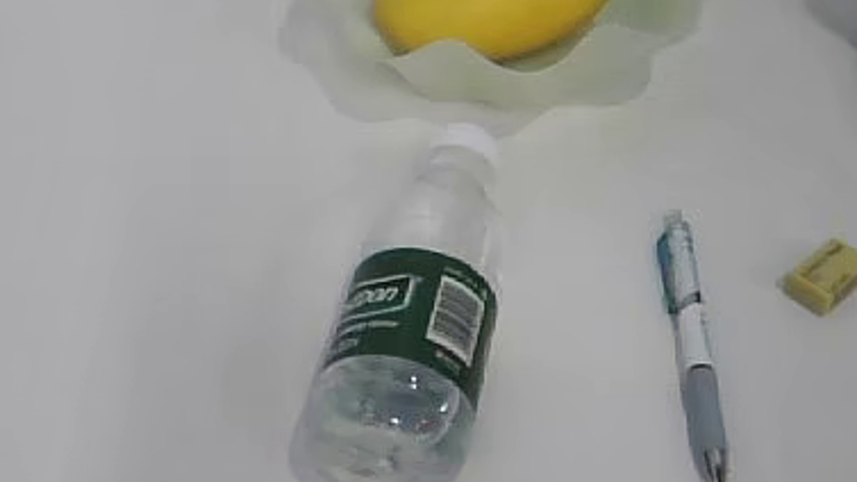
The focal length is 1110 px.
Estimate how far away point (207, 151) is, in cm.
53.4
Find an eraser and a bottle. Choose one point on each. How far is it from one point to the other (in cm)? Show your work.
Eraser: pixel (839, 267), depth ≈ 46.1 cm
Bottle: pixel (385, 430), depth ≈ 38.0 cm
Difference across the image ≈ 19.2 cm
Depth difference = 46.1 - 38.0 = 8.1 cm
Distance = sqrt(difference across the image^2 + depth difference^2) = sqrt(19.2^2 + 8.1^2) = 20.8 cm
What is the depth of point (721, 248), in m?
0.484
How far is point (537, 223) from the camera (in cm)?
49.8
